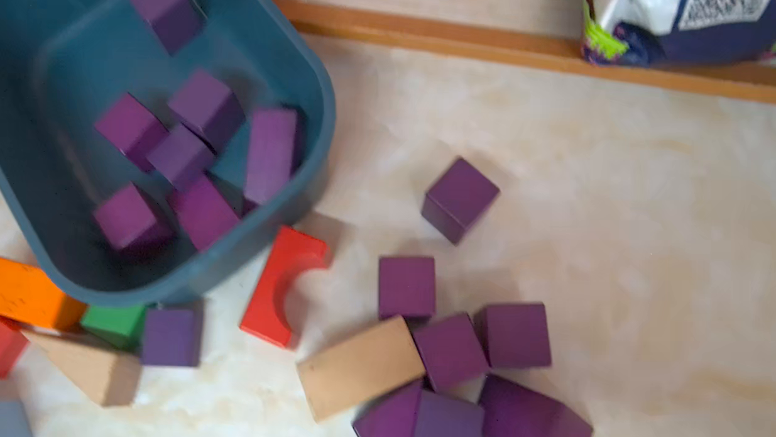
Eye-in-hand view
(1) Measure the tan block at pixel [372, 363] for me, longest side. Measure in m. Return JSON.
Solution: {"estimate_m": 0.060}
(2) Quick one: the teal storage bin at pixel [41, 41] or the purple brick at pixel [460, 195], which is farther out from the camera? Return JSON.
Solution: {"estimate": "teal storage bin"}
(3) Say the depth of the tan block at pixel [372, 363]. Measure in m. Return JSON.
Solution: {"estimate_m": 0.212}
